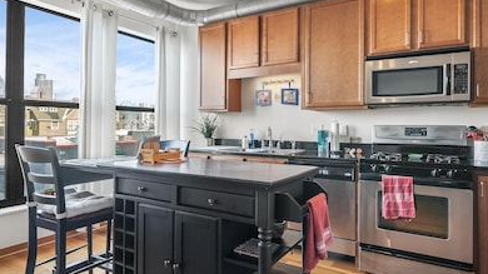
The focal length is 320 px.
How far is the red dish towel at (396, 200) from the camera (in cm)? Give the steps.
Endpoints: (398, 175), (398, 220)
Physical size ≈ 36.1 cm
Size in pixels = 220 - 175 = 45 px
Depth = focal length * physical size / size in pixels = 320 * 36.1 / 45 = 256.7 cm
